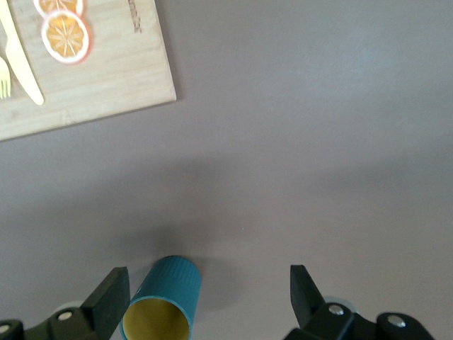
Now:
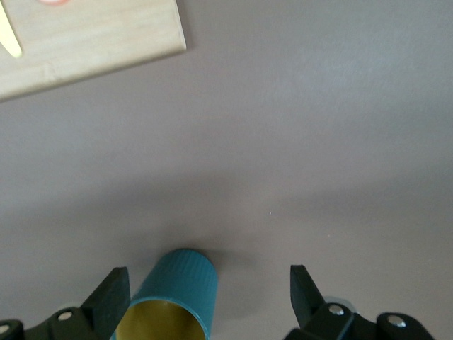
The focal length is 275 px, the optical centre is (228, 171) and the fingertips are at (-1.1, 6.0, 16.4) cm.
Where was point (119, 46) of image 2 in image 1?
[122, 98]
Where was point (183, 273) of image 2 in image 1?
[173, 277]
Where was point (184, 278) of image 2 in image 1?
[174, 281]
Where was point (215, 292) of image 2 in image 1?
[198, 290]
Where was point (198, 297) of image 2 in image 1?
[184, 294]
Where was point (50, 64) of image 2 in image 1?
[67, 111]
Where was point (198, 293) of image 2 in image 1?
[184, 292]
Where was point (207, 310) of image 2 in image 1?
[190, 305]
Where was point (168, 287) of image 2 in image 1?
[162, 288]
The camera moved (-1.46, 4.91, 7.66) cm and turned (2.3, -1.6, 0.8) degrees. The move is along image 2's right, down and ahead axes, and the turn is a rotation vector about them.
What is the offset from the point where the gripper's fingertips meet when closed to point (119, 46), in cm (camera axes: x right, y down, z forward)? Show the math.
In image 1: (122, 98)
Lens distortion: small
Corrected for the turn = (122, 98) rotated by (-2.3, 1.6, -0.8) degrees = (131, 112)
Disparity in y = 112 - 46 = 66 px
Pixels from centre = 112 - 171 = -59 px
Depth = (focal length × move down - pixels from centre × move ahead) / disparity = (275 × 4.91 - (-59) × 7.66) / 66 = (1350.25 - (-451.94)) / 66 = 1802.19 / 66 = 27.3 cm
Right of the camera = (x - centre x) × depth / focal length = (119 - 228) × 27.3 / 275 = -10.8 cm
Down from the camera = (y - centre y) × depth / focal length = (46 - 171) × 27.3 / 275 = -12.4 cm
Offset = (right, down, depth) - fingertips = (-10.8, -12.4, 27.3) - (-1.1, 6.0, 16.4) = (-9.7, -18.4, 10.9) cm
If I closed now, would that point be between the fingertips? no
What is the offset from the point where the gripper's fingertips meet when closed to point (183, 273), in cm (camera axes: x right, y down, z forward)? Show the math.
In image 1: (173, 277)
Lens distortion: small
Corrected for the turn = (173, 277) rotated by (-2.3, 1.6, -0.8) degrees = (182, 290)
Disparity in y = 290 - 273 = 17 px
Pixels from centre = 290 - 171 = 119 px
Depth = (focal length × move down - pixels from centre × move ahead) / disparity = (275 × 4.91 - 119 × 7.66) / 17 = (1350.25 - 911.54) / 17 = 438.71 / 17 = 25.8 cm
Right of the camera = (x - centre x) × depth / focal length = (183 - 228) × 25.8 / 275 = -4.2 cm
Down from the camera = (y - centre y) × depth / focal length = (273 - 171) × 25.8 / 275 = 9.6 cm
Offset = (right, down, depth) - fingertips = (-4.2, 9.6, 25.8) - (-1.1, 6.0, 16.4) = (-3.1, 3.6, 9.4) cm
If I closed now, would that point be between the fingertips? no
